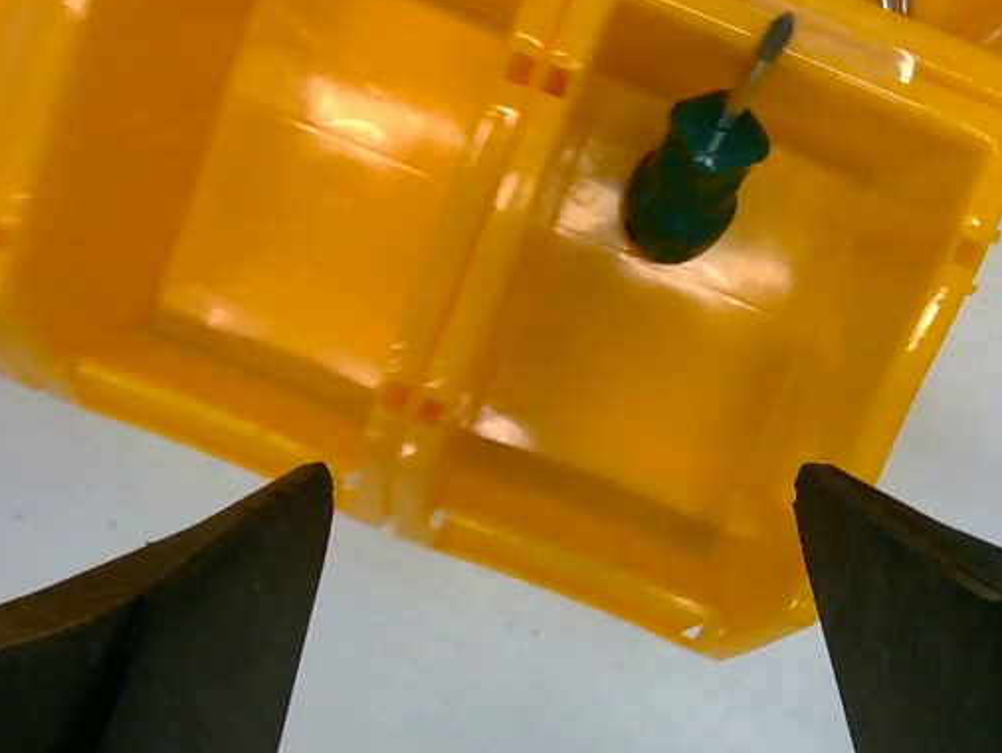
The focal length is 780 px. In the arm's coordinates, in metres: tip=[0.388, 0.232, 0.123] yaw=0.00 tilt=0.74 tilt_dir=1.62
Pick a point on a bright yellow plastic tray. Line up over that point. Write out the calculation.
Bright yellow plastic tray: pixel (286, 149)
Spot straight below the gripper: (579, 391)
Error right in the picture ≈ -0.099 m
Error up in the picture ≈ 0.084 m
Picture right, in the arm's axes = (cos(yaw), sin(yaw)) = (cos(0.00), sin(0.00)) = (1.000, 0.000)
Picture up, in the arm's axes = (-sin(yaw), cos(yaw)) = (0.000, 1.000)
Move = error right × picture right + error up × picture up = -0.099 × (1.000, 0.000) + 0.084 × (0.000, 1.000) = (-0.099, 0.084) m
Goal = tip + move = (0.388, 0.232) + (-0.099, 0.084) = (0.289, 0.316) m
Length of the move = √((-0.099)² + 0.084²) = 0.130 m
Lined up to begin with (within 0.02 m)? 0.130 ≥ 0.02, so no
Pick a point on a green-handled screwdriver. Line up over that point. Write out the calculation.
Green-handled screwdriver: pixel (682, 193)
Spot straight below the gripper: (579, 391)
Error right in the picture ≈ 0.032 m
Error up in the picture ≈ 0.064 m
Picture right, in the arm's axes = (cos(yaw), sin(yaw)) = (cos(0.00), sin(0.00)) = (1.000, 0.000)
Picture up, in the arm's axes = (-sin(yaw), cos(yaw)) = (0.000, 1.000)
Move = error right × picture right + error up × picture up = 0.032 × (1.000, 0.000) + 0.064 × (0.000, 1.000) = (0.032, 0.064) m
Goal = tip + move = (0.388, 0.232) + (0.032, 0.064) = (0.420, 0.296) m
Length of the move = √(0.032² + 0.064²) = 0.072 m
Lined up to begin with (within 0.02 m)? 0.072 ≥ 0.02, so no
